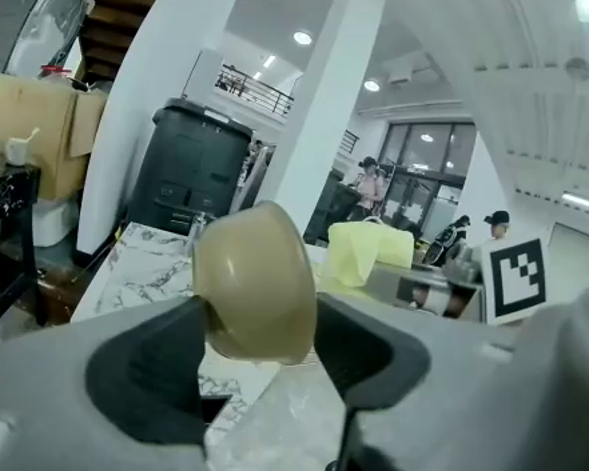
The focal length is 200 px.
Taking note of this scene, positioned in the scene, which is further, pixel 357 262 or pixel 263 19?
pixel 263 19

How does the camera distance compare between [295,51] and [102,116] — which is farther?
[295,51]

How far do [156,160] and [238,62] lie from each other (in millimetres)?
5521

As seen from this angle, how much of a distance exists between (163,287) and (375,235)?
0.689 metres

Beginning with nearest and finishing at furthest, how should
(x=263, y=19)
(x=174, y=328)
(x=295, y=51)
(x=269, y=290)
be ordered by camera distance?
1. (x=174, y=328)
2. (x=269, y=290)
3. (x=263, y=19)
4. (x=295, y=51)

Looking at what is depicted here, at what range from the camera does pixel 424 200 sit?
574.9 cm

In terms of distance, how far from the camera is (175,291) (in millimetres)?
633

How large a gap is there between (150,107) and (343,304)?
1.493 meters

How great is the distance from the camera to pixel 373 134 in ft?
22.871

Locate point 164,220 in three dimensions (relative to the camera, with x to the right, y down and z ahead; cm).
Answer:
(-69.9, -6.1, 95.3)

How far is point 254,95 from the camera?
4883 mm

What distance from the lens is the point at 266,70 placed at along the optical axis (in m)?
4.496

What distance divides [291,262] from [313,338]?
0.043 m

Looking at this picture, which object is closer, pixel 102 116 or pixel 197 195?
pixel 102 116

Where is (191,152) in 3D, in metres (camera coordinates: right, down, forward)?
(-0.524, -0.418, 0.882)

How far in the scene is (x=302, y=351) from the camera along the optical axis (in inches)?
4.09

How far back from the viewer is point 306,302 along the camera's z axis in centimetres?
9.6

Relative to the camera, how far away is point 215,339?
0.322 feet

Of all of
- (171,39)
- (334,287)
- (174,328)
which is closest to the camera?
(174,328)

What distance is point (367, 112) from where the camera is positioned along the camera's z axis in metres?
6.604

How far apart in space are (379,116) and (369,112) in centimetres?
43.1

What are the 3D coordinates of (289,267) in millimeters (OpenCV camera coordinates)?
(-2, 15, 92)

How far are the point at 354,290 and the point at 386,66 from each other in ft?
22.218
